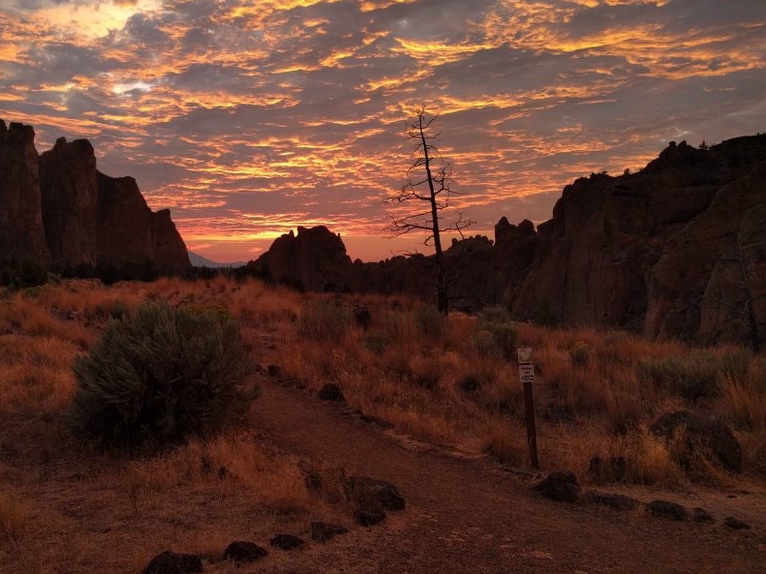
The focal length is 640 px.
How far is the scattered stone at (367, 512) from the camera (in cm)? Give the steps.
Endpoints: (353, 514), (386, 514)
Physical span ≈ 27.9 cm
Span in the image = 386 - 353 = 33 px
Depth = focal length * physical span / span in the image = 640 * 27.9 / 33 = 541.1 cm
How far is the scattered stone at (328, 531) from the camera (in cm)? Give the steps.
Endpoints: (309, 531), (348, 531)
Physical span ≈ 30.5 cm
Span in the image = 348 - 309 = 39 px
Depth = focal length * physical span / span in the image = 640 * 30.5 / 39 = 500.5 cm
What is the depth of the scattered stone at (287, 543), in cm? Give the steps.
Endpoints: (269, 541), (306, 542)
Physical span ≈ 27.0 cm
Span in the image = sqrt((306 - 269)^2 + (542 - 541)^2) = 37 px
Depth = focal length * physical span / span in the image = 640 * 27.0 / 37 = 467.0 cm
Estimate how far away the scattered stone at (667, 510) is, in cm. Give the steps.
Endpoints: (646, 505), (688, 514)
Physical span ≈ 39.7 cm
Span in the image = sqrt((688 - 646)^2 + (514 - 505)^2) = 43 px
Depth = focal length * physical span / span in the image = 640 * 39.7 / 43 = 590.9 cm
